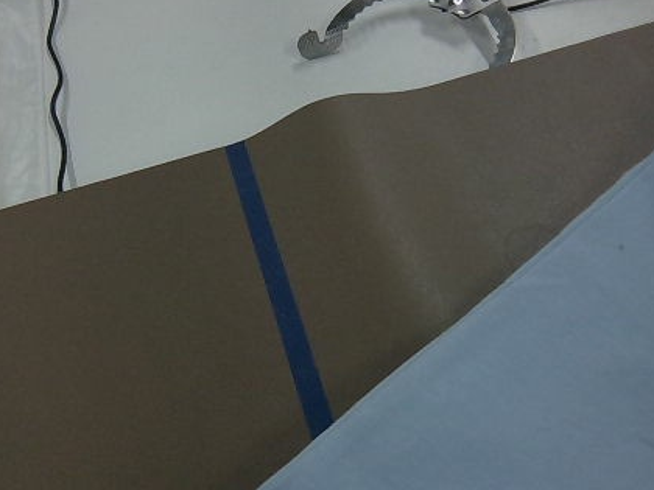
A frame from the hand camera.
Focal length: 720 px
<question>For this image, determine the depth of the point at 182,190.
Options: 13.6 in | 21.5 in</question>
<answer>13.6 in</answer>
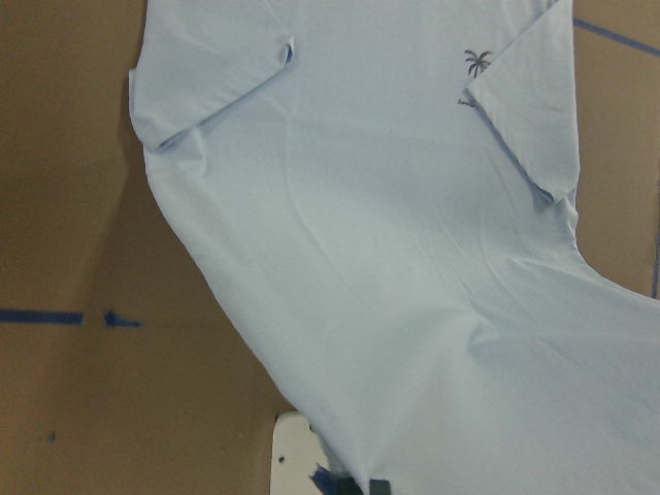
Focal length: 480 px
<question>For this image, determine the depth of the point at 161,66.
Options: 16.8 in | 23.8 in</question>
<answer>16.8 in</answer>
